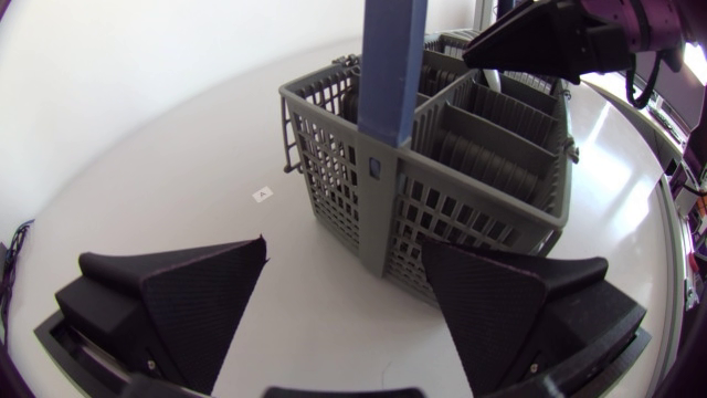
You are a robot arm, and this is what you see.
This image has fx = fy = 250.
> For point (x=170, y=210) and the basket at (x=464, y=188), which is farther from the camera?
point (x=170, y=210)
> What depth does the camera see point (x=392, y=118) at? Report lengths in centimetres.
7.8
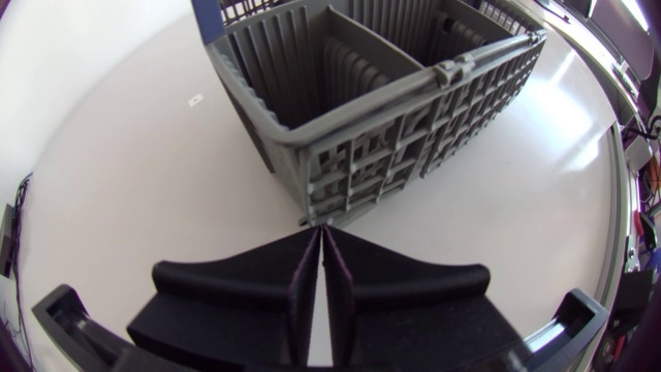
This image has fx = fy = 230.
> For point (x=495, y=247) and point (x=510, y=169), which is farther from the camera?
point (x=510, y=169)
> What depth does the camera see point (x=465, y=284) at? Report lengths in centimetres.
3.6
